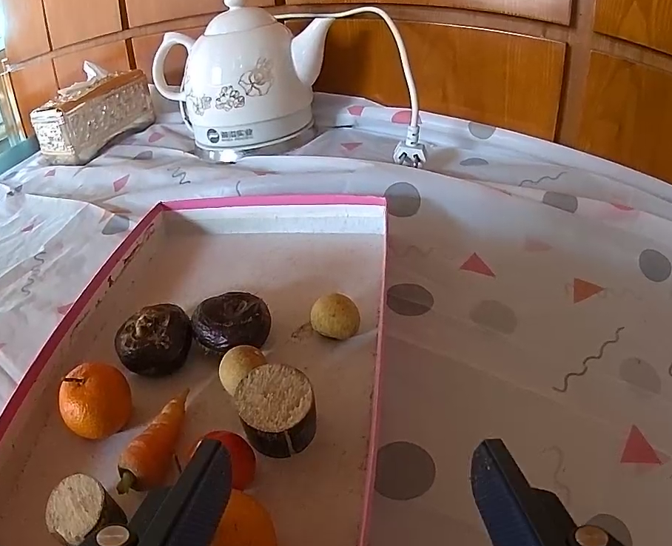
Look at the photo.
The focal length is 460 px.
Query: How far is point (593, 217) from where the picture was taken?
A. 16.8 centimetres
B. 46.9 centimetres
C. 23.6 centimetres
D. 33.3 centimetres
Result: D.
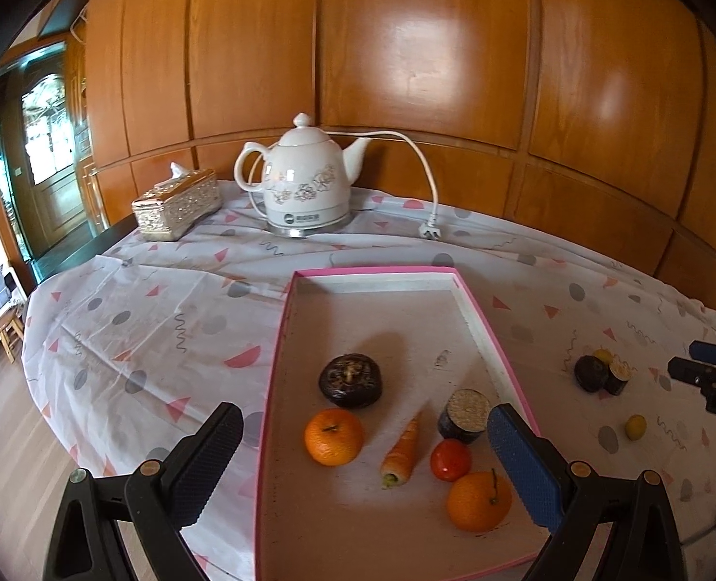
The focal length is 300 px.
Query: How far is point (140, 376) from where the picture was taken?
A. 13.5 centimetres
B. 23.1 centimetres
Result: B.
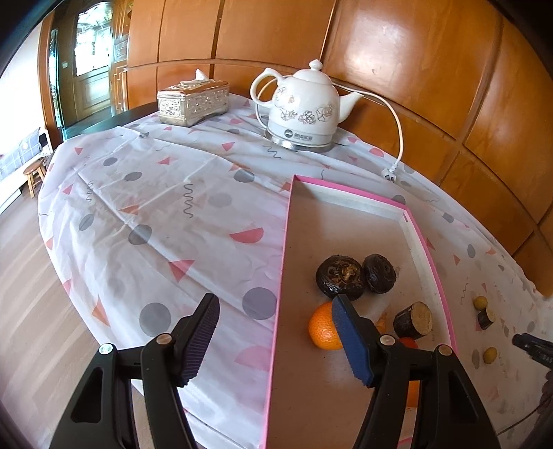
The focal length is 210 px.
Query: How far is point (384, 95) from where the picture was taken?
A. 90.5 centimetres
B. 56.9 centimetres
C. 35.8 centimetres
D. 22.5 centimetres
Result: C.
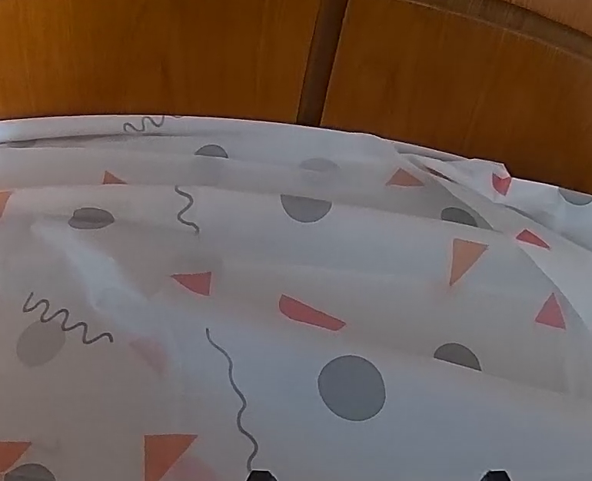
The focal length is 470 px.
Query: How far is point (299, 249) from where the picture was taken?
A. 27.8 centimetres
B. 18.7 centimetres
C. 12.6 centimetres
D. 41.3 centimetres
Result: A.
